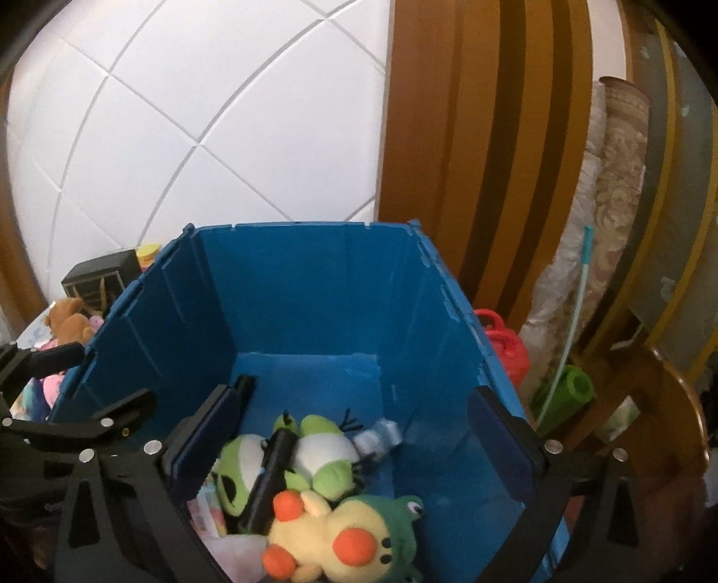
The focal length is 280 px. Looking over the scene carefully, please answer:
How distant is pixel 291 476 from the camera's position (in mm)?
279

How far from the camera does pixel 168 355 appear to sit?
1.061ft

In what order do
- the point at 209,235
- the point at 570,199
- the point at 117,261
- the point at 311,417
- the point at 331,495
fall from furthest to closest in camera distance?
the point at 117,261 > the point at 570,199 > the point at 209,235 > the point at 311,417 > the point at 331,495

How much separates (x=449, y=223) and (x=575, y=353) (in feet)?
2.908

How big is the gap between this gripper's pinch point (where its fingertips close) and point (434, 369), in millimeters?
195

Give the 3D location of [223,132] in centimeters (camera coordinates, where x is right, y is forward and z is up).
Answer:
(-29.6, 49.0, 39.9)

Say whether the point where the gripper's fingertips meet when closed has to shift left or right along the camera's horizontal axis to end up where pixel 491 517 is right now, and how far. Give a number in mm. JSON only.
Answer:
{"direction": "right", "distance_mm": 104}

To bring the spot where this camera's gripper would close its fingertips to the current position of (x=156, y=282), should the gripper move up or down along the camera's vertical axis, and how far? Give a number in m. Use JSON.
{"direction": "up", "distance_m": 0.068}

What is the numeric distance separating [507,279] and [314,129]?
23.10 inches

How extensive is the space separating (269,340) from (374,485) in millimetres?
357

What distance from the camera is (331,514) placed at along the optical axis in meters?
0.247

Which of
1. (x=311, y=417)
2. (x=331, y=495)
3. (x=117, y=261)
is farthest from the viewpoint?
(x=117, y=261)

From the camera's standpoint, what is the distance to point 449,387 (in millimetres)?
256

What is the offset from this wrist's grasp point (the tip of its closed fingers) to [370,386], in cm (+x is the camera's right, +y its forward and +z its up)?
(3.4, 40.5, -12.3)

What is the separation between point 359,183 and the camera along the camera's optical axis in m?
0.606

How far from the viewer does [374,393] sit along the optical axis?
0.523 metres

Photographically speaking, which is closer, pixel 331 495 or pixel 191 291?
pixel 331 495

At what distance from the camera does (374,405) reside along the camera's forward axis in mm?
503

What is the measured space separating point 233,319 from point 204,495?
36.0 cm

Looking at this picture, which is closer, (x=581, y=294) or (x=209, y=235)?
(x=209, y=235)

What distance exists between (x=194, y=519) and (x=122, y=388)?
7.26 inches

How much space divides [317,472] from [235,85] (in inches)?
29.07

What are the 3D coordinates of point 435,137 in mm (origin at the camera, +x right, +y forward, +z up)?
(158, 444, 324)

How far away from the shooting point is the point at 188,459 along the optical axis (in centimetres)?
6.6

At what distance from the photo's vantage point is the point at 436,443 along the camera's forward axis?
265mm

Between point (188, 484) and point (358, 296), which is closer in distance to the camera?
point (188, 484)

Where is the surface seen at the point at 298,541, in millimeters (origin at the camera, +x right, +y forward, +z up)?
(-59, 212, -252)
